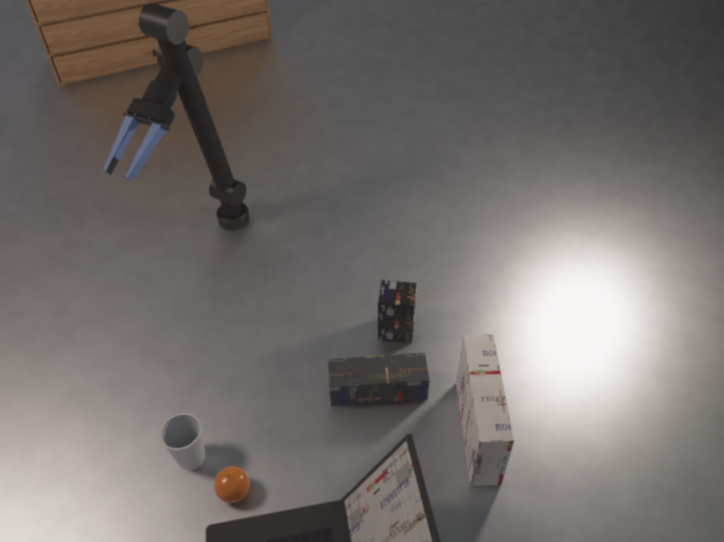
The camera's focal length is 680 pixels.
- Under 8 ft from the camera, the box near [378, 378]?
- yes
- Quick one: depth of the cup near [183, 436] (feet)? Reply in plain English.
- The z-distance from the camera to the cup near [183, 436] is 4.2 ft.
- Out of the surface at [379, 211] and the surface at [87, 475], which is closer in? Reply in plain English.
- Comparing how far the surface at [379, 211] and the surface at [87, 475] are from the camera, the nearer is the surface at [87, 475].
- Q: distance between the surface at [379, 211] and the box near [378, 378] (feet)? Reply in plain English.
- In the real scene, the surface at [379, 211] and the box near [378, 378] are separated by 1.8 ft, point to point.
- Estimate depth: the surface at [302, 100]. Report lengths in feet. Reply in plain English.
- The distance from the camera to the surface at [302, 100] is 6.9 ft.
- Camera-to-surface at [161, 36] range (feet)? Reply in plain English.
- Seen from the camera, the surface at [161, 36] lies at a depth of 4.1 ft.
